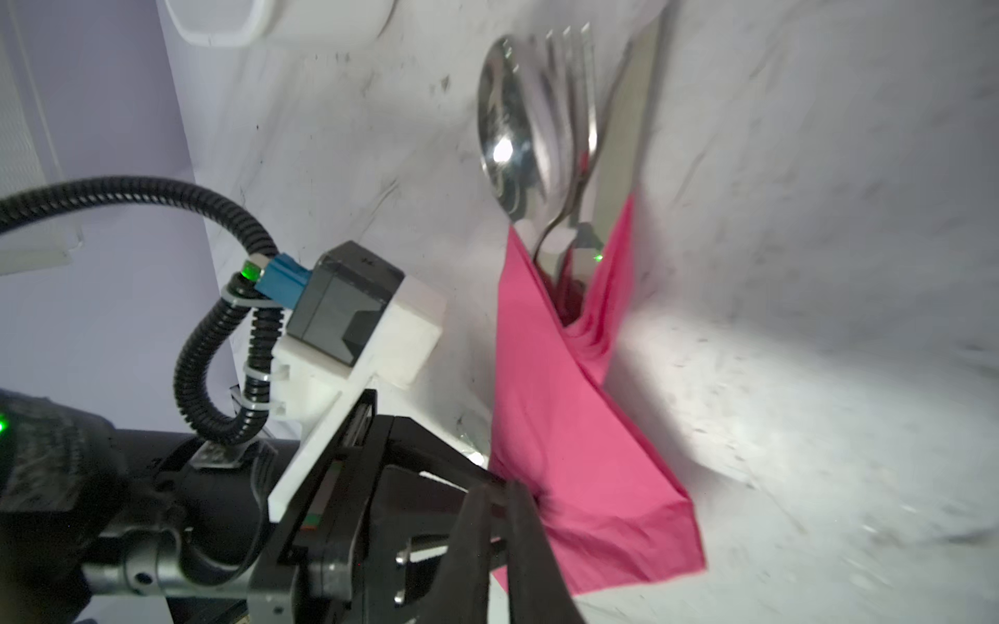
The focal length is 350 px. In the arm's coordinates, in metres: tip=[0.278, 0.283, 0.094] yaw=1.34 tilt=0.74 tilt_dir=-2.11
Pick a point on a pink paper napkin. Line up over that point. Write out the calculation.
Pink paper napkin: pixel (615, 508)
Going straight down, the gripper lands at: (585, 411)
Gap right in the picture ~ 0.012 m
Gap up in the picture ~ -0.039 m
Picture right, in the arm's axes = (cos(yaw), sin(yaw)) = (cos(1.34), sin(1.34)) = (0.229, 0.973)
Picture up, in the arm's axes = (-sin(yaw), cos(yaw)) = (-0.973, 0.229)
Move = gap right * picture right + gap up * picture up = 0.012 * (0.229, 0.973) + (-0.039) * (-0.973, 0.229) = (0.041, 0.003) m
Target = tip + move = (0.278, 0.283) + (0.041, 0.003) = (0.319, 0.286) m
Length of the move = sqrt(0.041**2 + 0.003**2) = 0.041 m
Already lined up (within 0.02 m)? 0.041 >= 0.02, so no
